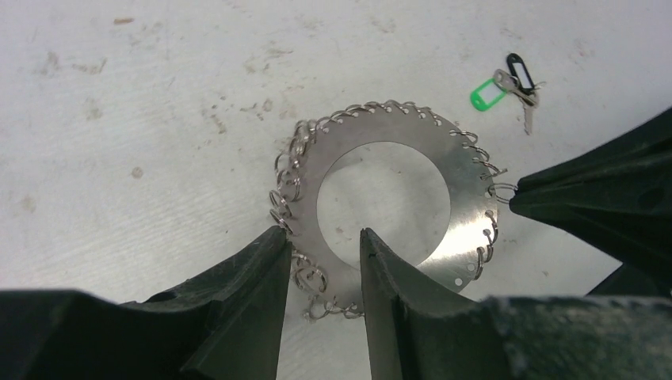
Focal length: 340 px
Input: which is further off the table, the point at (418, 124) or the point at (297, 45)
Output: The point at (418, 124) is higher.
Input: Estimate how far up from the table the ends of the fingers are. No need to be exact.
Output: I'd estimate 0.09 m.
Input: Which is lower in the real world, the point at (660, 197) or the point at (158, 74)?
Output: It's the point at (158, 74).
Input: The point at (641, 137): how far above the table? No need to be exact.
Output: Its height is 0.16 m.
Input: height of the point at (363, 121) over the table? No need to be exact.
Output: Its height is 0.05 m.
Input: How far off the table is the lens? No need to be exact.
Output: It's 0.24 m up.
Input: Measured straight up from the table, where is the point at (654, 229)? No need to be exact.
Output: Its height is 0.15 m.
